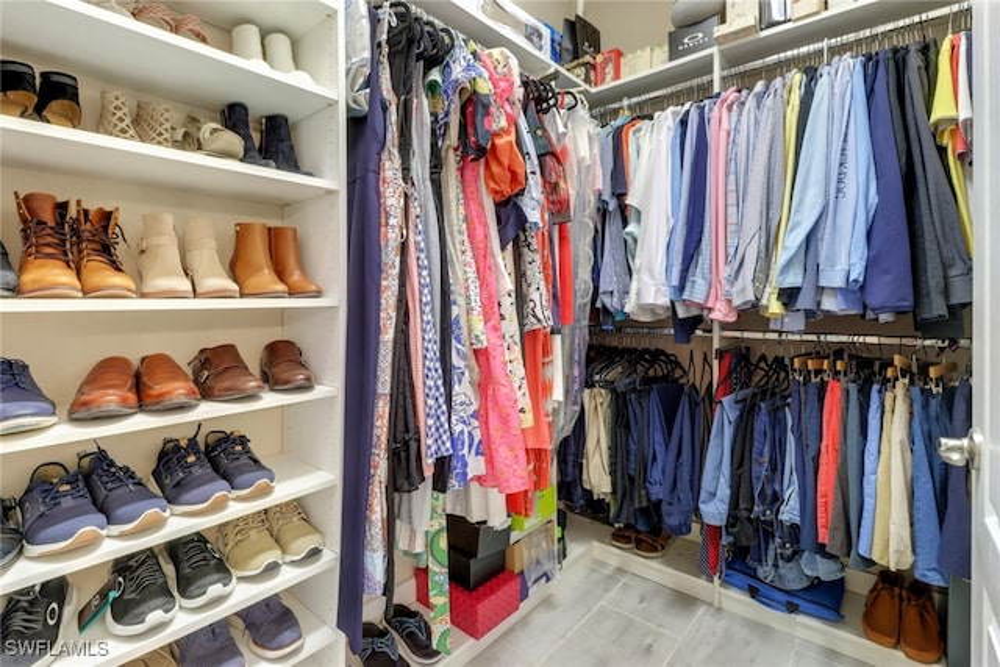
**Question:** closer one? the pink garment at (492, 358) / the brown leather boot at (46, 249)
**Answer:** brown leather boot

**Question:** What's the distance to the red box on floor at (478, 602) from the camera position? (in m)
**Answer:** 1.66

**Question:** Depth of the pair of shoes on shelf at (85, 505) from the viewer? (in m)
**Answer:** 1.01

**Question:** 2 m — is the spot at pixel (460, 420) closer than that to the camera? True or false?
**Answer:** True.

**Question:** Next, the distance between the pair of shoes on shelf at (85, 505) and the brown leather boot at (46, 249). (in m)
**Answer:** 0.46

**Question:** camera to the spot at pixel (630, 405) longer than camera to the spot at pixel (314, 261)? True or false?
**Answer:** True.

**Question:** What's the distance between the pink garment at (492, 358) and the spot at pixel (314, 261)? (in m)
**Answer:** 0.49

**Question:** Where along the depth axis is the spot at pixel (83, 356), counting from the camera? (in m)
**Answer:** 1.16

